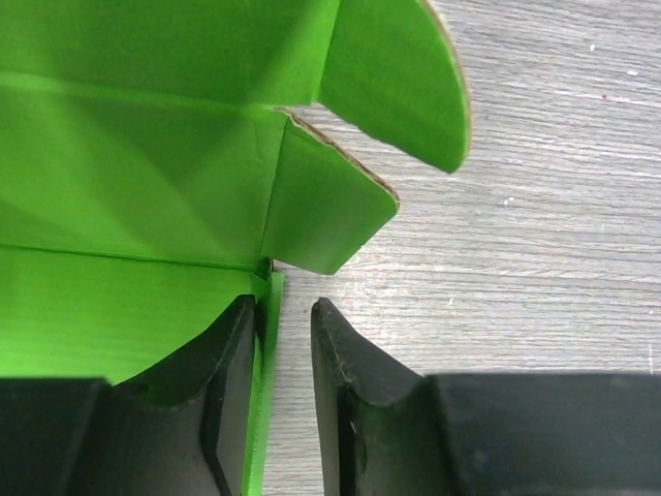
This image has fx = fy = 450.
<question>gripper axis vs the paper box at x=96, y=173: inside 0.051 m?
[A] Yes [B] No</question>
<answer>B</answer>
